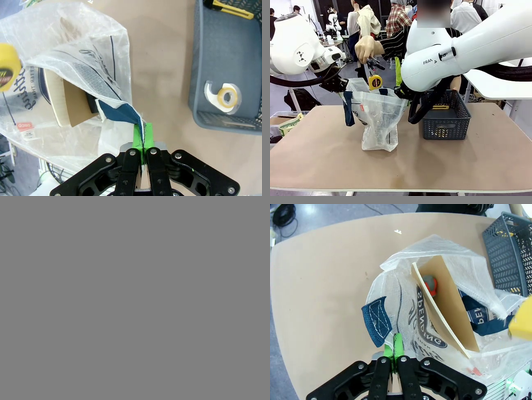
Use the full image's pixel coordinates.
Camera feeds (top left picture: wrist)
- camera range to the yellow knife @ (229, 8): 285 millimetres
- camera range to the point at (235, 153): 320 millimetres
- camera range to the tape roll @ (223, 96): 318 millimetres
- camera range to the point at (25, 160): 1780 millimetres
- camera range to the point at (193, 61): 320 millimetres
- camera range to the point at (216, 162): 332 millimetres
